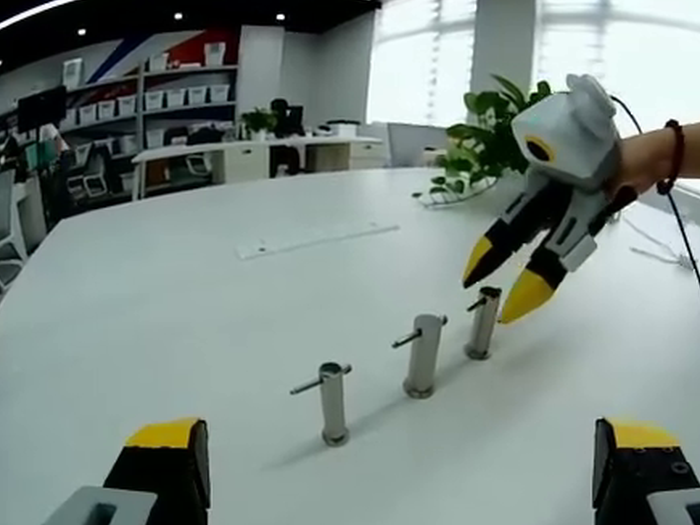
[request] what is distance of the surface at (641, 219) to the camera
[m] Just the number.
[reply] 0.92
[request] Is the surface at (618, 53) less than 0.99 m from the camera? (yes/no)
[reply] No.
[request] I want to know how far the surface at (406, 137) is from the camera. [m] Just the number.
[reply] 1.74
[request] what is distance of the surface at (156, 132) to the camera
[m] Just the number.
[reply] 4.37
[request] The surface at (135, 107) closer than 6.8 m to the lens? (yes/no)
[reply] Yes.
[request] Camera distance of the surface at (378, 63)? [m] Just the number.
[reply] 4.07
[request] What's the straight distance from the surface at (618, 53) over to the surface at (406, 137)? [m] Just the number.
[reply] 1.77
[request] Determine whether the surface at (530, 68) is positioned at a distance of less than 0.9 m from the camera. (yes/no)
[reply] No.
